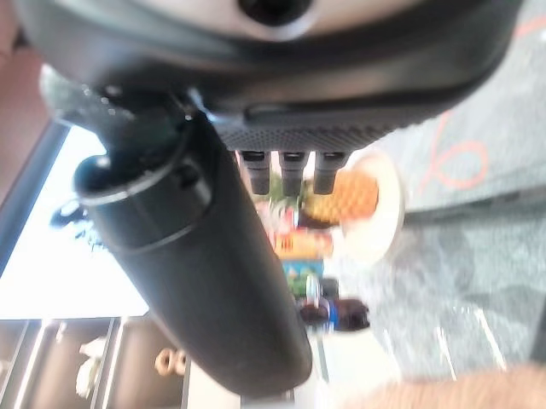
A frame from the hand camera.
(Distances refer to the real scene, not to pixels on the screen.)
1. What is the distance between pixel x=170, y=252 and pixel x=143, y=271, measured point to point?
1.0 cm
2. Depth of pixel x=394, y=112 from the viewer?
5.4 cm
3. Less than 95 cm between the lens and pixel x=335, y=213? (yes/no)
yes
